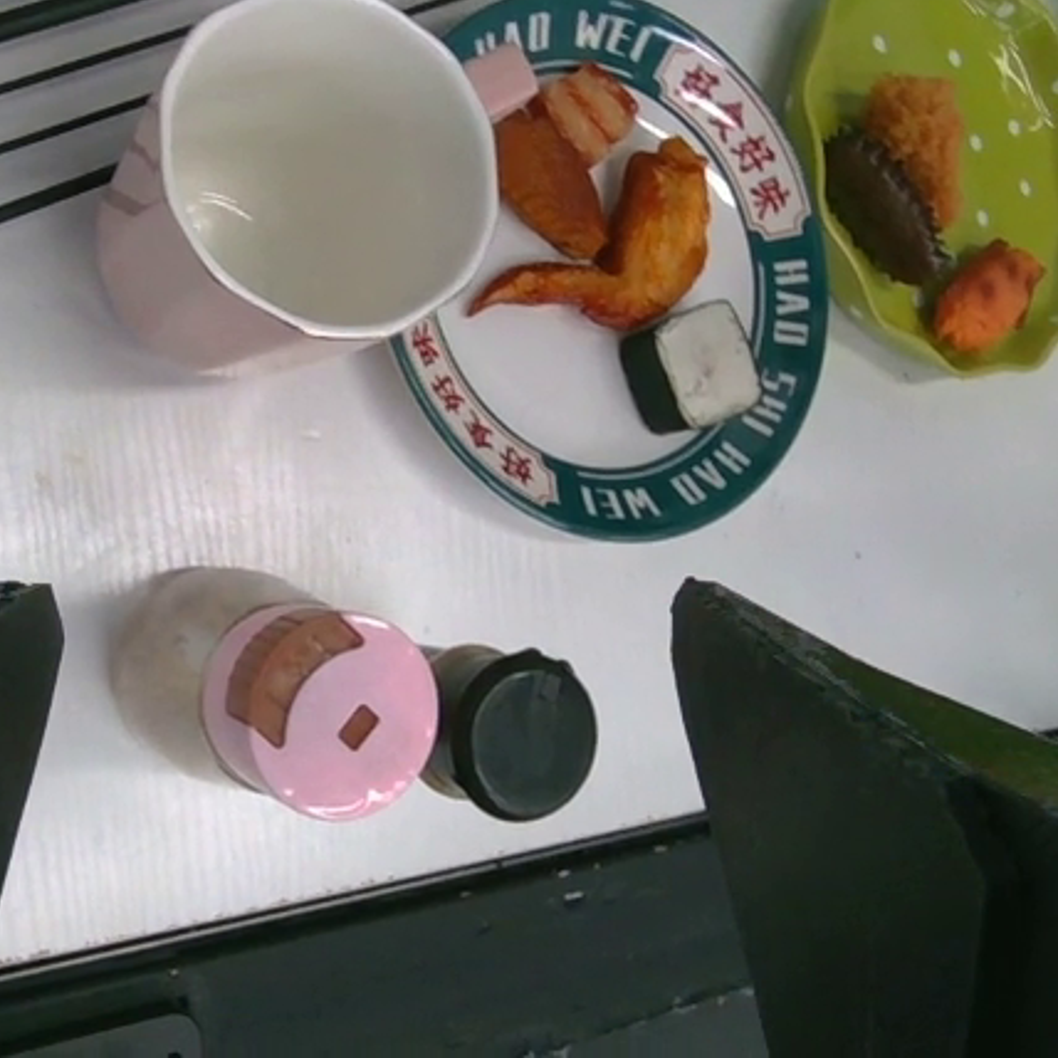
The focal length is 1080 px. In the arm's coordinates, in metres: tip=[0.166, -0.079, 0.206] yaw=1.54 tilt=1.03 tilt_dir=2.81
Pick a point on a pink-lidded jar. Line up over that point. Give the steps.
Pink-lidded jar: at (273, 685)
Spot straight below the gripper: (92, 583)
Gap right in the image ≈ 0.020 m
Gap up in the image ≈ -0.020 m
Image right, in the arm's axes = (cos(yaw), sin(yaw)) = (cos(1.54), sin(1.54)) = (0.031, 1.000)
Image up, in the arm's axes = (-sin(yaw), cos(yaw)) = (-1.000, 0.031)
Move = gap right × image right + gap up × image up = 0.020 × (0.031, 1.000) + (-0.020) × (-1.000, 0.031) = (0.021, 0.019) m
Goal = tip + move = (0.166, -0.079) + (0.021, 0.019) = (0.187, -0.060) m
Length of the move = √(0.021² + 0.019²) = 0.028 m
Already lined up (within 0.02 m)? 0.028 ≥ 0.02, so no
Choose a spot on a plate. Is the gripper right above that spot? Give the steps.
Plate: at (512, 372)
Spot straight below the gripper: (92, 583)
Gap right in the image ≈ 0.143 m
Gap up in the image ≈ 0.073 m
Image right, in the arm's axes = (cos(yaw), sin(yaw)) = (cos(1.54), sin(1.54)) = (0.031, 1.000)
Image up, in the arm's axes = (-sin(yaw), cos(yaw)) = (-1.000, 0.031)
Move = gap right × image right + gap up × image up = 0.143 × (0.031, 1.000) + 0.073 × (-1.000, 0.031) = (-0.069, 0.145) m
Goal = tip + move = (0.166, -0.079) + (-0.069, 0.145) = (0.097, 0.066) m
Length of the move = √((-0.069)² + 0.145²) = 0.161 m
Lined up (within 0.02 m)? 0.161 ≥ 0.02, so no
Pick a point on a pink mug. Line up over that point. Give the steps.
Pink mug: at (300, 206)
Spot straight below the gripper: (92, 583)
Gap right in the image ≈ 0.050 m
Gap up in the image ≈ 0.111 m
Image right, in the arm's axes = (cos(yaw), sin(yaw)) = (cos(1.54), sin(1.54)) = (0.031, 1.000)
Image up, in the arm's axes = (-sin(yaw), cos(yaw)) = (-1.000, 0.031)
Move = gap right × image right + gap up × image up = 0.050 × (0.031, 1.000) + 0.111 × (-1.000, 0.031) = (-0.109, 0.053) m
Goal = tip + move = (0.166, -0.079) + (-0.109, 0.053) = (0.057, -0.026) m
Length of the move = √((-0.109)² + 0.053²) = 0.121 m
Already lined up (within 0.02 m)? 0.121 ≥ 0.02, so no
